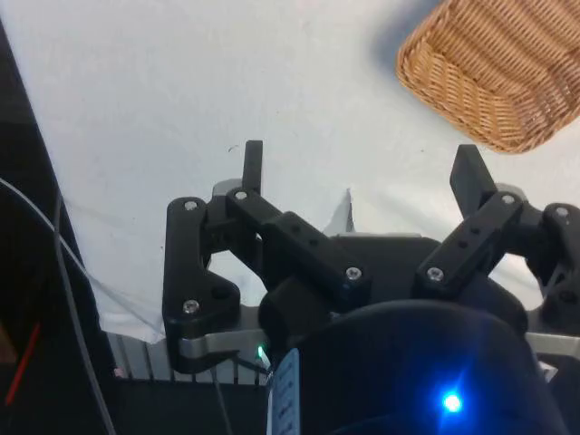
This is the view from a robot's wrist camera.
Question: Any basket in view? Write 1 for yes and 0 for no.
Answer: 1

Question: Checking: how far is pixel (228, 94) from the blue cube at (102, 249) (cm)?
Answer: No blue cube in this image.

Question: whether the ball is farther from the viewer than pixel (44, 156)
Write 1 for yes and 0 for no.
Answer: Ball not found.

